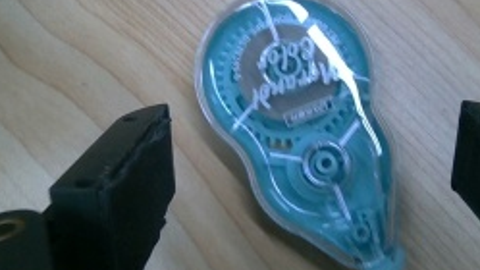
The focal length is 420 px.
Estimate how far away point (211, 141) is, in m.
0.13
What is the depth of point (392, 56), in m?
0.13
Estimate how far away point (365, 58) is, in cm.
12.1
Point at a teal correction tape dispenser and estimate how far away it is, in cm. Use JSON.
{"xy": [284, 60], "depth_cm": 11.6}
